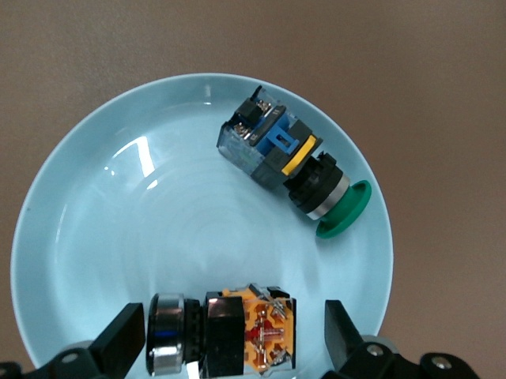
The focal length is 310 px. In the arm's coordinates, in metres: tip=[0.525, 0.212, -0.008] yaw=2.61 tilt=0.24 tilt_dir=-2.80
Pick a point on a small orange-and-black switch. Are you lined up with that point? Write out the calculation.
Small orange-and-black switch: pixel (225, 334)
Going straight down, the gripper lands at: (236, 308)
Offset right in the picture ~ -0.007 m
Offset up in the picture ~ -0.003 m
Picture right, in the arm's axes = (cos(yaw), sin(yaw)) = (cos(2.61), sin(2.61)) = (-0.862, 0.507)
Picture up, in the arm's axes = (-sin(yaw), cos(yaw)) = (-0.507, -0.862)
Move = offset right * picture right + offset up * picture up = -0.007 * (-0.862, 0.507) + (-0.003) * (-0.507, -0.862) = (0.008, -0.001) m
Target = tip + move = (0.525, 0.212) + (0.008, -0.001) = (0.533, 0.211) m
Distance to move = sqrt(0.008**2 + (-0.001)**2) = 0.008 m
Lined up (within 0.02 m)? 0.008 < 0.02, so yes
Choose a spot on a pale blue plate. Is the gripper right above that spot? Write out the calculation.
Pale blue plate: pixel (96, 229)
Going straight down, the gripper lands at: (236, 308)
Offset right in the picture ~ -0.072 m
Offset up in the picture ~ 0.044 m
Picture right, in the arm's axes = (cos(yaw), sin(yaw)) = (cos(2.61), sin(2.61)) = (-0.862, 0.507)
Picture up, in the arm's axes = (-sin(yaw), cos(yaw)) = (-0.507, -0.862)
Move = offset right * picture right + offset up * picture up = -0.072 * (-0.862, 0.507) + 0.044 * (-0.507, -0.862) = (0.040, -0.074) m
Target = tip + move = (0.525, 0.212) + (0.040, -0.074) = (0.565, 0.138) m
Distance to move = sqrt(0.040**2 + (-0.074)**2) = 0.084 m
Lined up (within 0.02 m)? 0.084 >= 0.02, so no
